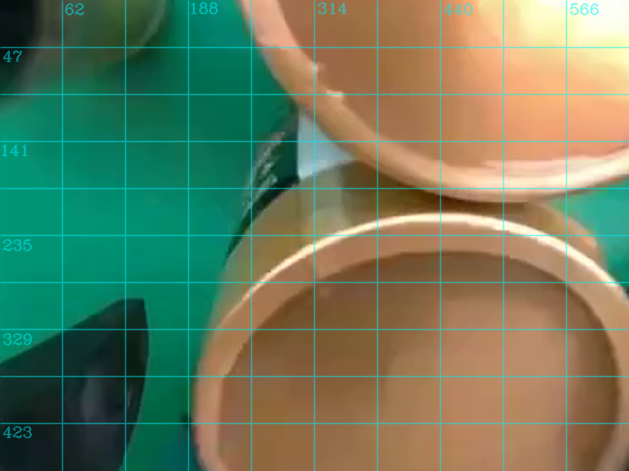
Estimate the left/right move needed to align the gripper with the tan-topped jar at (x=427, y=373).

Right 0.8 cm.

